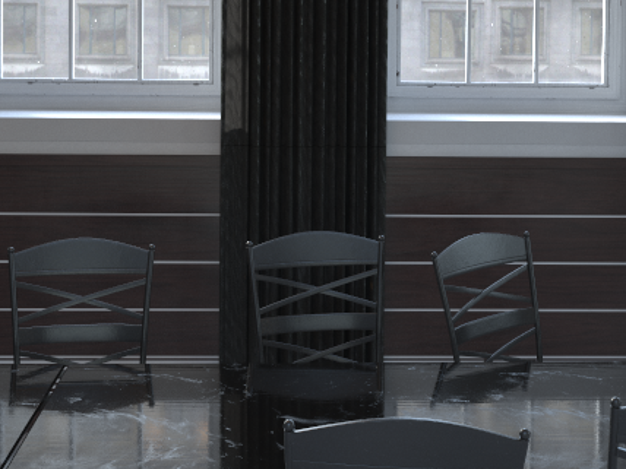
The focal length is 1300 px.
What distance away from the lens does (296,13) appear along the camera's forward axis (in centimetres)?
456

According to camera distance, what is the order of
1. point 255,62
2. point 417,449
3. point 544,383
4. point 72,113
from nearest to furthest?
point 417,449 → point 544,383 → point 255,62 → point 72,113

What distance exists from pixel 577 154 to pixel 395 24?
0.86 meters

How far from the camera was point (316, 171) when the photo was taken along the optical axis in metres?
4.66

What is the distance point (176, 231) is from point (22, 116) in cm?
70

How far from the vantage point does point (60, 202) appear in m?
4.73

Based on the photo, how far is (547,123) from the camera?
184 inches

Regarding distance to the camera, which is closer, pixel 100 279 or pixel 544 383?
pixel 544 383

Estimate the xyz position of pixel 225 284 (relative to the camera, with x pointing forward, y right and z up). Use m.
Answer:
(4.72, -0.31, -0.17)

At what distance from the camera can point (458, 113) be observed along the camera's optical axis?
16.4 ft

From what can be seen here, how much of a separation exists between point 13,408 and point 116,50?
2.21 metres

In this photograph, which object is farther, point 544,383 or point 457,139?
point 457,139

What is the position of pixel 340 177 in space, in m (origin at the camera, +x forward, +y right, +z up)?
(4.66, 0.10, 0.20)

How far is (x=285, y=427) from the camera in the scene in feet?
7.19

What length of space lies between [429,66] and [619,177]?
2.79ft

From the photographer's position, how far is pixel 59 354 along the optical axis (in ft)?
15.8

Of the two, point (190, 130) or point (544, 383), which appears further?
point (190, 130)

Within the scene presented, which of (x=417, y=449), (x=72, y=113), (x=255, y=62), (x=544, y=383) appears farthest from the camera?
(x=72, y=113)

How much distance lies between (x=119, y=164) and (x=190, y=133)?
279 millimetres

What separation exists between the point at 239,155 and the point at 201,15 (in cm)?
67

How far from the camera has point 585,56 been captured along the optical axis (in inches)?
197

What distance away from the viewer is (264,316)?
4.74m

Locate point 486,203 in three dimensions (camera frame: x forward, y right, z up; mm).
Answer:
(4738, 632, 112)
